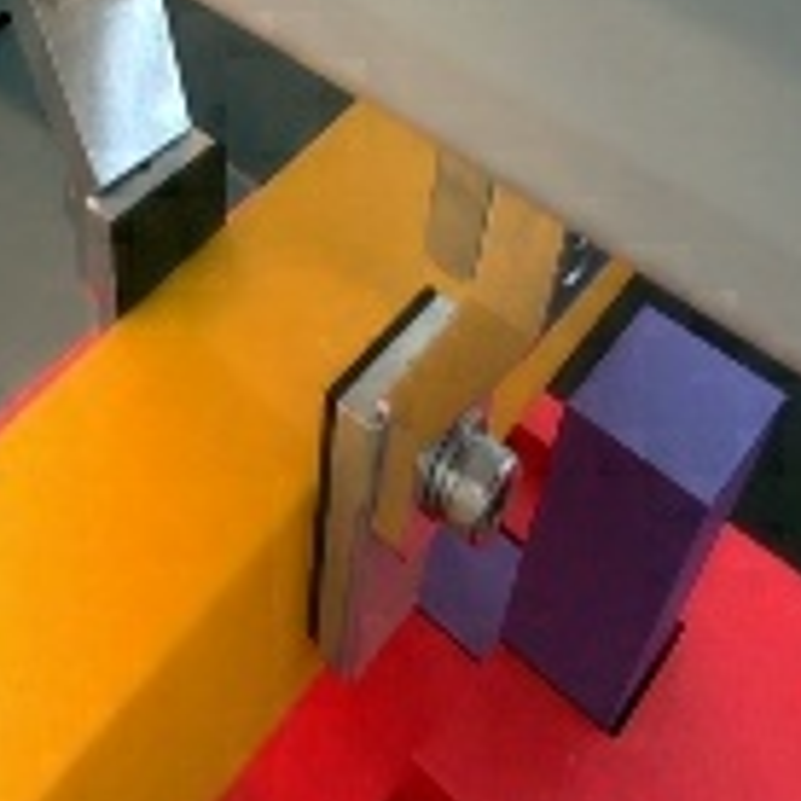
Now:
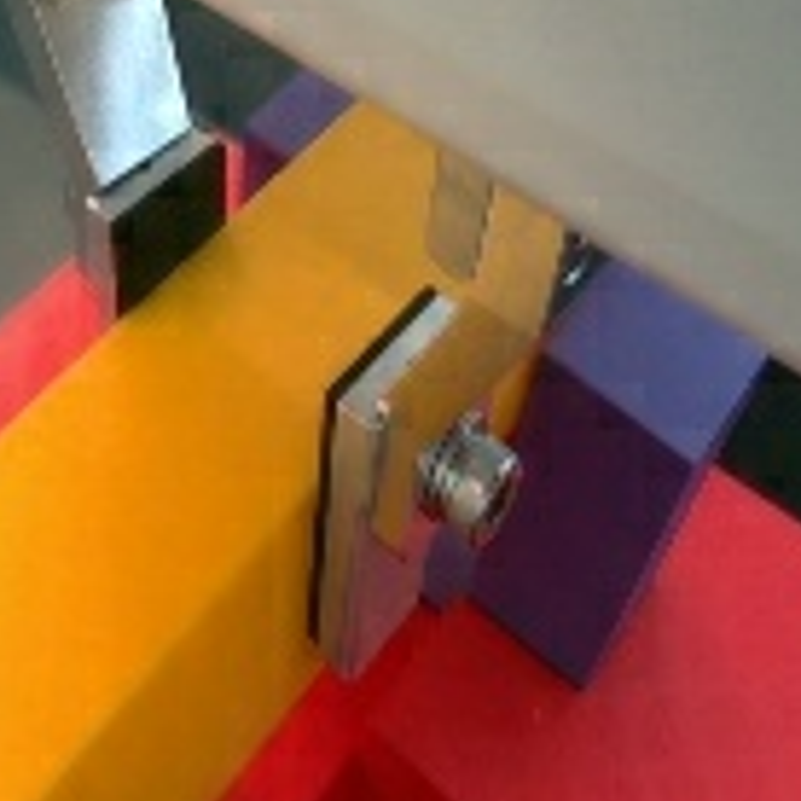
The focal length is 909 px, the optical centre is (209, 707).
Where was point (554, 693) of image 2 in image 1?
[587, 738]
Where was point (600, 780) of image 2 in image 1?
out of view
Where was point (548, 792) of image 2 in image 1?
out of view
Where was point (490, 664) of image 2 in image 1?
[527, 709]
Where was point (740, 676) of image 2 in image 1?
[763, 729]
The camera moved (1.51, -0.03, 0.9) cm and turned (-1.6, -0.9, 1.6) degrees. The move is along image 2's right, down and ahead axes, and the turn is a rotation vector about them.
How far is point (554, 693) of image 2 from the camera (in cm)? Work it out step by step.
Match in image 1: (587, 738)
Lens distortion: small
Corrected for the turn = (587, 738) rotated by (1.6, 0.9, -1.6) degrees = (604, 702)
Parallax in x = 604 - 554 = 50 px
Pixels from centre = 604 - 209 = 395 px
Depth = (focal length * move right - pixels from centre * move ahead) / parallax = (909 * 1.51 - 395 * 0.9) / 50 = (1372.59 - 355.5) / 50 = 1017.09 / 50 = 20.3 cm
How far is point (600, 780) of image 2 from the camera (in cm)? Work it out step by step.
Match in image 1: out of view, so can't triangulate
Depth by eye: about 18.4 cm
